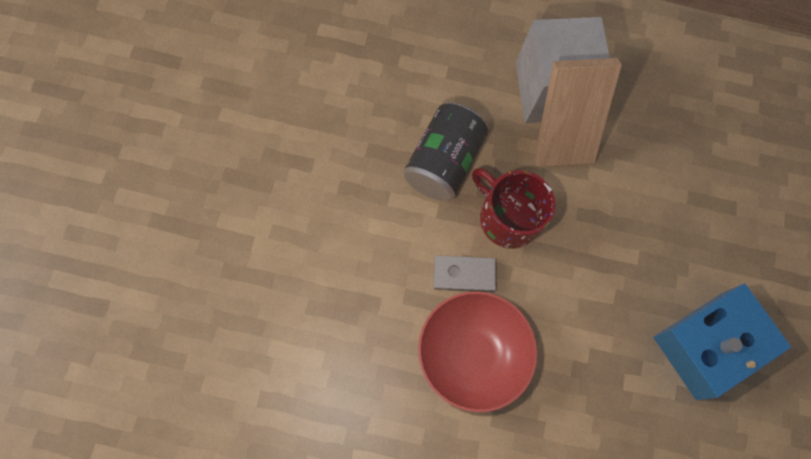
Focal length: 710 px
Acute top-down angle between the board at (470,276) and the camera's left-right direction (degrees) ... 2
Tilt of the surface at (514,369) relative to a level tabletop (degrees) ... 46
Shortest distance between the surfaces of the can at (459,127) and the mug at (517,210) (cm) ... 0.6
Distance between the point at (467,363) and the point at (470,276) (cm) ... 10.9
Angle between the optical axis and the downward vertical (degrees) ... 17
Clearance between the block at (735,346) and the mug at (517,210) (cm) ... 19.4
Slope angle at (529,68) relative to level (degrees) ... 90
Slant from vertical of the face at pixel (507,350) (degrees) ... 55
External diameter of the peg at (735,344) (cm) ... 1.7
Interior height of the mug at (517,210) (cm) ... 6.7
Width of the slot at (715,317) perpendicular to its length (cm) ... 1.3
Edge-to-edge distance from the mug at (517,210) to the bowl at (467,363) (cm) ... 7.5
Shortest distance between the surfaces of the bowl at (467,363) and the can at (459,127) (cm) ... 12.5
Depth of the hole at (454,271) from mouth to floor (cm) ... 0.7
